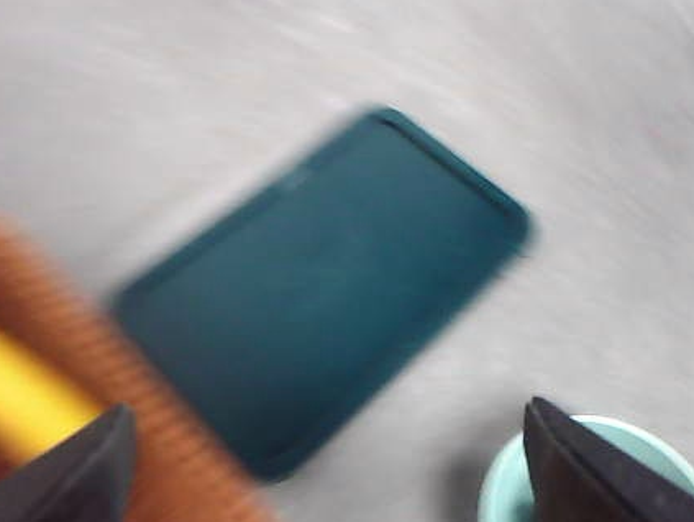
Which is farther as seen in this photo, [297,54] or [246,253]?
[297,54]

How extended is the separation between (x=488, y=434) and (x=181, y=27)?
40.6 cm

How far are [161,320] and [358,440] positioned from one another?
0.473ft

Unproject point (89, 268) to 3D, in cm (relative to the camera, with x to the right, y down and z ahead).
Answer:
(-17.2, 0.5, 49.4)

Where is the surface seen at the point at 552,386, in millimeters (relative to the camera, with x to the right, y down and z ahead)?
(128, 79, 472)

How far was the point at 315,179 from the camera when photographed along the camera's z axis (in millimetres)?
537

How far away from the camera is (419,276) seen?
1.643ft

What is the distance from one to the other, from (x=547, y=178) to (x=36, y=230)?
366mm

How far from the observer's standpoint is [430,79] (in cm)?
59.9

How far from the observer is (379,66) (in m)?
0.604

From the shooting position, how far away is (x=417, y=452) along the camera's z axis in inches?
17.56

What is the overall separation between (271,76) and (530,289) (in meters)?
0.263

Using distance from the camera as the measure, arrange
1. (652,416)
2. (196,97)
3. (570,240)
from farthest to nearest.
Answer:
(196,97) → (570,240) → (652,416)

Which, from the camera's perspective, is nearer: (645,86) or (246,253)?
(246,253)

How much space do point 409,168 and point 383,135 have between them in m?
0.036

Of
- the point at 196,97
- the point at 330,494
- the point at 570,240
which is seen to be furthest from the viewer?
the point at 196,97

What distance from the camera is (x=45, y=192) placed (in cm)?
52.5

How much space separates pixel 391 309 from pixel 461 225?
0.279 feet

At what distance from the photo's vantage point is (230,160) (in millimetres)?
548

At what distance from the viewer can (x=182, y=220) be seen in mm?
517

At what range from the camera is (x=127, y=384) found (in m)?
0.387

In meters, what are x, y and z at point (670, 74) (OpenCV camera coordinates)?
(0.264, -0.153, 0.615)

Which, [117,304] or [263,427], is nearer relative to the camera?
[263,427]
